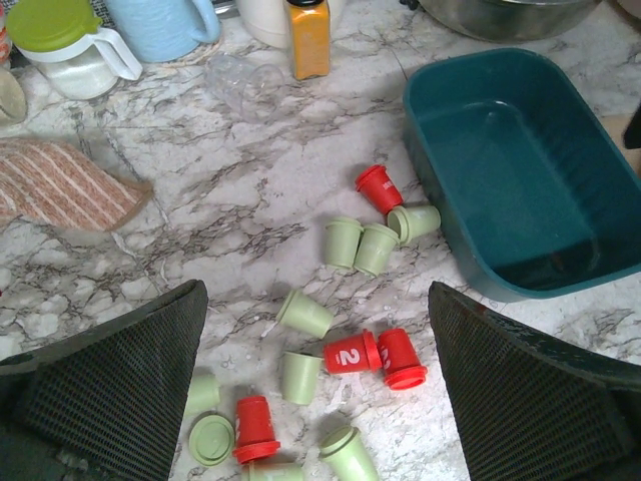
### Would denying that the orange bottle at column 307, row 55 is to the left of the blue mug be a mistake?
No.

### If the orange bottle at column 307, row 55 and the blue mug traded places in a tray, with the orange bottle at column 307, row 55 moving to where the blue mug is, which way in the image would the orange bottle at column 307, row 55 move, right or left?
Left.

